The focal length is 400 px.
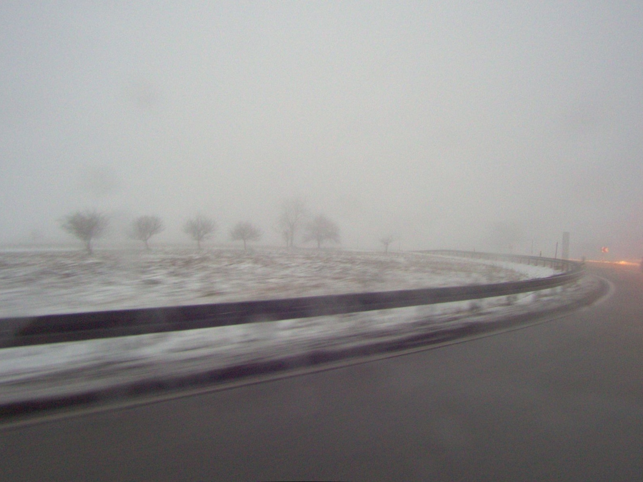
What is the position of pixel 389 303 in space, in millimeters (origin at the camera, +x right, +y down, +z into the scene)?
(1212, 1079, 7121)

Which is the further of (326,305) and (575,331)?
(575,331)

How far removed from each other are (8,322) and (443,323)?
805 cm

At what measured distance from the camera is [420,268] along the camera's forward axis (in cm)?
2329

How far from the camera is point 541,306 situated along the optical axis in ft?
33.7

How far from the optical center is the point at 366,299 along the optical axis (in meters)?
6.81

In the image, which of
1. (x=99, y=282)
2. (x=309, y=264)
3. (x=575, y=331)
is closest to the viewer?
(x=575, y=331)

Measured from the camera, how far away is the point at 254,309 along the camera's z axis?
5515mm

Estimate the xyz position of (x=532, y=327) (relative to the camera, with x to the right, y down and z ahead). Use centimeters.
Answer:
(406, 162, 777)

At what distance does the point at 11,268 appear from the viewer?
18424mm

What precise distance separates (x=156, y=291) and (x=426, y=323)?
26.5 ft

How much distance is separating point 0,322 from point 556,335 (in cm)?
999

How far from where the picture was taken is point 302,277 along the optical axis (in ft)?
53.1

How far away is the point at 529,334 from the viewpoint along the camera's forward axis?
7.24 metres

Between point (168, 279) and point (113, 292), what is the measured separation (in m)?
3.87

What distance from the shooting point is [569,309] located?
33.9ft

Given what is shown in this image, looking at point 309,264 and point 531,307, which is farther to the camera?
point 309,264

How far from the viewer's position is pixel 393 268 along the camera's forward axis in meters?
21.3

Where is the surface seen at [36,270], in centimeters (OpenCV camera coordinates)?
(-1303, 130, 1758)

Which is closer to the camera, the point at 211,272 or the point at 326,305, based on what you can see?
the point at 326,305

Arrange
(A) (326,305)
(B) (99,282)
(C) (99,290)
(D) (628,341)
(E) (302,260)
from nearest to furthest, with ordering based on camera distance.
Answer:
(A) (326,305) → (D) (628,341) → (C) (99,290) → (B) (99,282) → (E) (302,260)

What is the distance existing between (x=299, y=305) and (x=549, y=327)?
528 cm

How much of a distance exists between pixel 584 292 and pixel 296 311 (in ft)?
40.7
